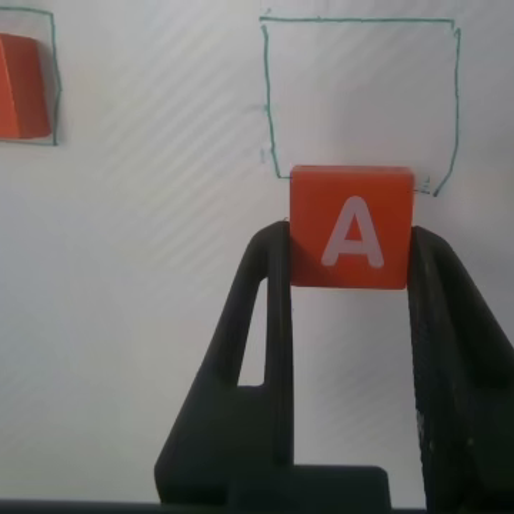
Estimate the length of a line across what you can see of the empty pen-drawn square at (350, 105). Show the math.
True size ≈ 5.8 cm
Edge pixels: (266, 104), (456, 107)
Size in pixels = √((456 - 266)² + (107 - 104)²) = 190 px
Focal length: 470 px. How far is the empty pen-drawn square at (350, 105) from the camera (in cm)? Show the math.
Depth = focal length · true size / size in pixels = 470 · 5.8 / 190 = 14.3 cm
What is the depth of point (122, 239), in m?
0.16
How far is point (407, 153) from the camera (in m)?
0.14
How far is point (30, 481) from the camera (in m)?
0.21
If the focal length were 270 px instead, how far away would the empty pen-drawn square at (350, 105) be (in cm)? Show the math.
Depth = focal length · true size / size in pixels = 270 · 5.8 / 190 = 8.2 cm
